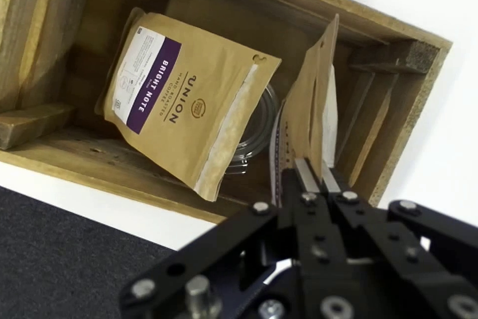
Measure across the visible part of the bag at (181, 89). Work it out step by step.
True size ≈ 12.6 cm
Endpoints: (149, 158), (208, 32)
Apparent size = sqrt((208 - 149)^2 + (158 - 32)^2) = 139 px
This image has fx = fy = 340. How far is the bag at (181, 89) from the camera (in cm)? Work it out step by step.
Distance from the camera = focal length * true size / apparent size = 340 * 12.6 / 139 = 30.8 cm
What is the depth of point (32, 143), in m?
0.312
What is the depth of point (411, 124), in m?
0.306
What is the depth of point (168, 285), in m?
0.085
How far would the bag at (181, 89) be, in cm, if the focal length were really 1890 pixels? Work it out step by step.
Distance from the camera = focal length * true size / apparent size = 1890 * 12.6 / 139 = 171.3 cm
